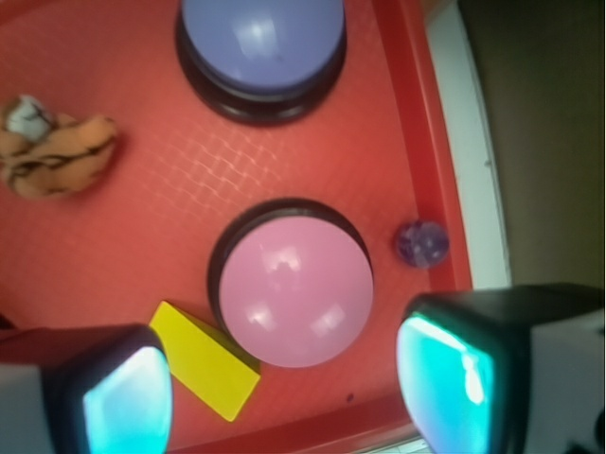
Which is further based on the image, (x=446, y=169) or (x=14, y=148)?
(x=446, y=169)

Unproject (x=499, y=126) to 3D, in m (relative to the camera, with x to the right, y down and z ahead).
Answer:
(0.129, -0.064, 0.181)

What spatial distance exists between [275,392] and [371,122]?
16.4cm

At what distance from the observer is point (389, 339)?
18.4cm

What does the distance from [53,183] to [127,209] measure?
3.8cm

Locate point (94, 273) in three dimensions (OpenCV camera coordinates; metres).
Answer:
(-0.103, 0.022, 0.161)

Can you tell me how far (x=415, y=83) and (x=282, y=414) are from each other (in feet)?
0.656

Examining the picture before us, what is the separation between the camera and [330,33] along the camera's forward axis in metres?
0.133

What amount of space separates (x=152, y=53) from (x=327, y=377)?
0.204 meters

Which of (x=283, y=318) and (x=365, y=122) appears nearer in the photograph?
(x=283, y=318)

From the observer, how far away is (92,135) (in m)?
0.135

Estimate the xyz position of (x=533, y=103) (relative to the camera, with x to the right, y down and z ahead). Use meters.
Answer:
(0.132, -0.069, 0.156)

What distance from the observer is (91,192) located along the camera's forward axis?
0.158m

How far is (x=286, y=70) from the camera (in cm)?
13.2

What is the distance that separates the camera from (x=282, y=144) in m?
0.166

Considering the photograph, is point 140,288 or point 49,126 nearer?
point 49,126

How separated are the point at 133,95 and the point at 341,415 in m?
0.213

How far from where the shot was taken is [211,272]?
0.497 feet

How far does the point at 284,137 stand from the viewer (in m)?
0.166

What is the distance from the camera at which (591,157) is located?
133 millimetres

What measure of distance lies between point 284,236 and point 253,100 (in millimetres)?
65
